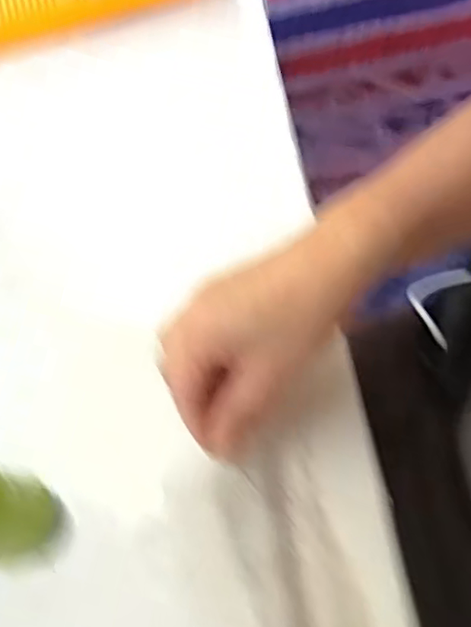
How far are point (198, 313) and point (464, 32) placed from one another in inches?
50.38

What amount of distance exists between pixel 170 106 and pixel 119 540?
32.7 cm

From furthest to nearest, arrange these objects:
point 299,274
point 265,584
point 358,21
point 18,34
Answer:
point 358,21, point 18,34, point 265,584, point 299,274

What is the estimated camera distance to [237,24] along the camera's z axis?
1.603 feet

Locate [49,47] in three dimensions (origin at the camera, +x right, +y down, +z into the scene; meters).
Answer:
(-0.160, -0.228, 0.455)

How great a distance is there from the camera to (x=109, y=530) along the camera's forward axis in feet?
1.17

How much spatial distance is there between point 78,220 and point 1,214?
0.06 meters

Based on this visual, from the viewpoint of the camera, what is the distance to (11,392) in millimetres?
405

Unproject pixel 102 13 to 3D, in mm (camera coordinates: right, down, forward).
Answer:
(-116, -262, 464)

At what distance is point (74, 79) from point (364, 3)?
901 millimetres

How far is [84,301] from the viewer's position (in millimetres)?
439

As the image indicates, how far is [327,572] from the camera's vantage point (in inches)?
13.80

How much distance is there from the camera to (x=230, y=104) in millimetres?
479

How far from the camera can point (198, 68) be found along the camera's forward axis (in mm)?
480

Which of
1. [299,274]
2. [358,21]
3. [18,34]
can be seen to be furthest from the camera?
[358,21]

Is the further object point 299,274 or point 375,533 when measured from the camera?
point 375,533

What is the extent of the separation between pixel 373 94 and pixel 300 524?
1151 mm

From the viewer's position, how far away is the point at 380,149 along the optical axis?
1215 millimetres

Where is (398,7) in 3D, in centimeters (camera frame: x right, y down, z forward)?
(33.2, -63.6, 117.5)

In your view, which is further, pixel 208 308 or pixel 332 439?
pixel 332 439

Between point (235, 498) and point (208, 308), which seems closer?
point (208, 308)

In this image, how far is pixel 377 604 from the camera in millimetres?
349

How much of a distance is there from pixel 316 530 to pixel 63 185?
0.30 metres
